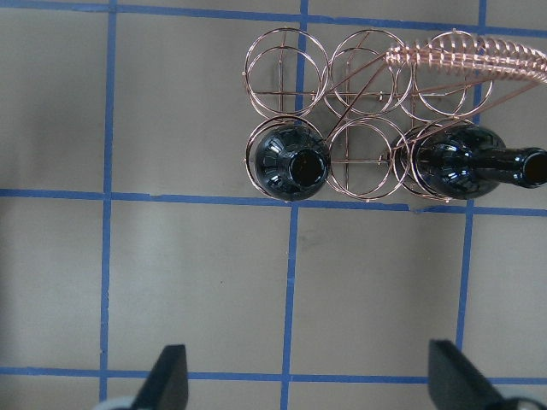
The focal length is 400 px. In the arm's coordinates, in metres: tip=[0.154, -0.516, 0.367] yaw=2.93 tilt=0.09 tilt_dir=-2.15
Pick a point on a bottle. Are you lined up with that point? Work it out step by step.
Bottle: at (291, 157)
Going straight down, the gripper lands at: (276, 246)
Offset right in the image ≈ 0.003 m
Offset up in the image ≈ 0.091 m
Image right, in the arm's axes = (cos(yaw), sin(yaw)) = (cos(2.93), sin(2.93)) = (-0.978, 0.210)
Image up, in the arm's axes = (-sin(yaw), cos(yaw)) = (-0.210, -0.978)
Move = offset right * image right + offset up * image up = 0.003 * (-0.978, 0.210) + 0.091 * (-0.210, -0.978) = (-0.022, -0.088) m
New position = tip + move = (0.154, -0.516) + (-0.022, -0.088) = (0.132, -0.604) m
Length of the move = sqrt((-0.022)^2 + (-0.088)^2) = 0.091 m
Lined up (within 0.02 m)? 0.091 >= 0.02, so no
